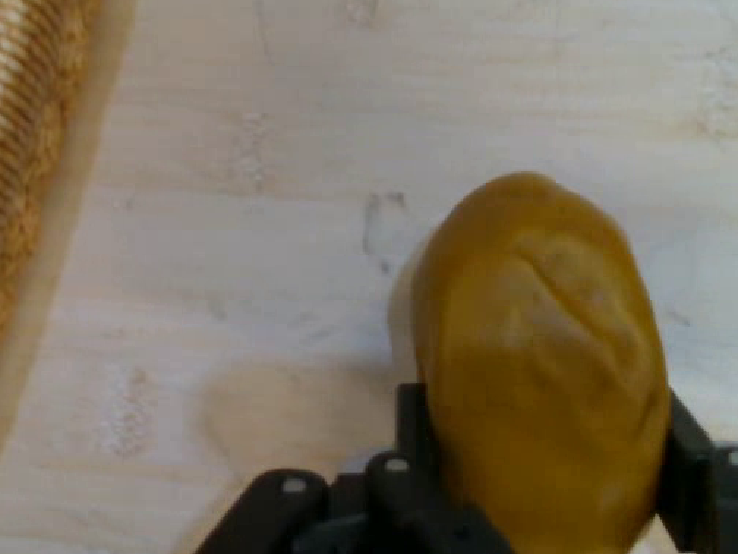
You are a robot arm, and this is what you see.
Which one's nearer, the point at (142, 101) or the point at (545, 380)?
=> point at (545, 380)
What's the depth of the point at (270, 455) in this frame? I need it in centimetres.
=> 22.3
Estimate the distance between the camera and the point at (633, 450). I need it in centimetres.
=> 15.0
